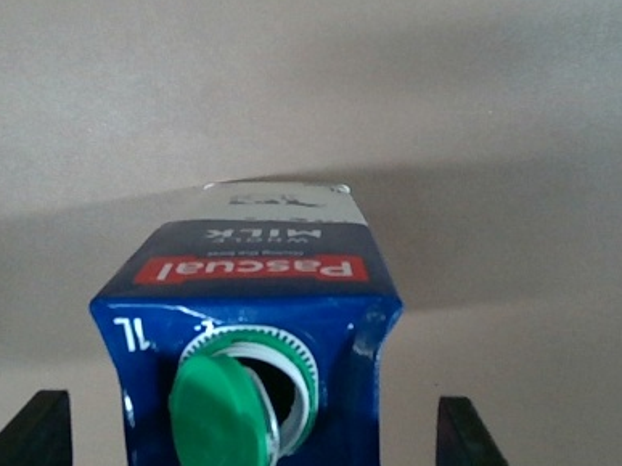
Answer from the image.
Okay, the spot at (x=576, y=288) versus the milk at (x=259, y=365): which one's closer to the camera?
The milk at (x=259, y=365).
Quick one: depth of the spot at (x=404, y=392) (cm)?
35.0 centimeters.
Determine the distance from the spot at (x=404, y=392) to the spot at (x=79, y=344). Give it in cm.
18.0 centimeters.
